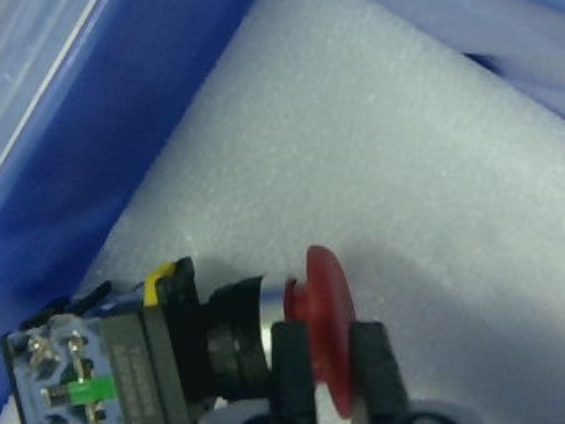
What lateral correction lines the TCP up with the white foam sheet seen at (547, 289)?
5.8cm to the right

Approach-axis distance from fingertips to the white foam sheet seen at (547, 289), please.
about 3.2cm

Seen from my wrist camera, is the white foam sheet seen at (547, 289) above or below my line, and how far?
0.6cm up

